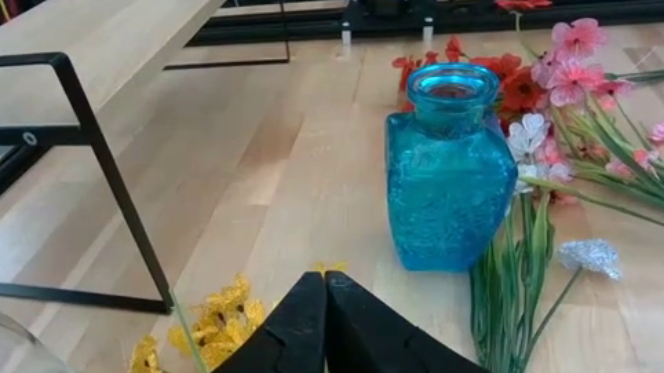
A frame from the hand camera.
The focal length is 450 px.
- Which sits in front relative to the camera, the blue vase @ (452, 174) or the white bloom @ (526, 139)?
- The blue vase.
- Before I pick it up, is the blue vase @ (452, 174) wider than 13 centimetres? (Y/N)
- N.
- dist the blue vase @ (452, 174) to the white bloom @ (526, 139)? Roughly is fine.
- 5 inches.
